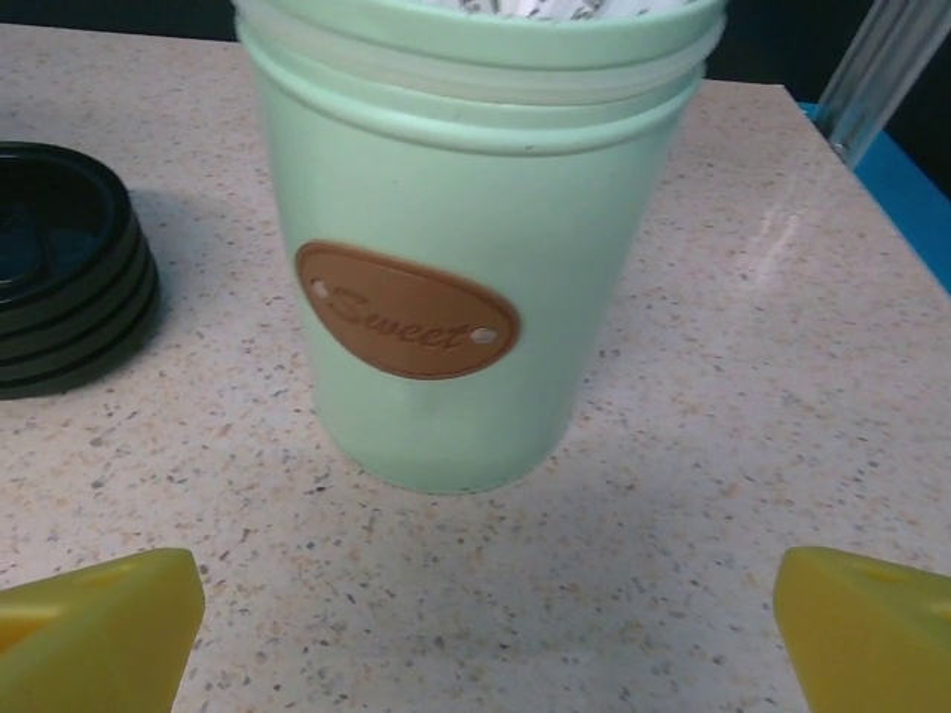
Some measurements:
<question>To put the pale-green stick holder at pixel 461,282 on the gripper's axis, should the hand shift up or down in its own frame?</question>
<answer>Go up.</answer>
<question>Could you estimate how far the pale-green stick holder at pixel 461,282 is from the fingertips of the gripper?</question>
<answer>My estimate: 6.2cm.</answer>
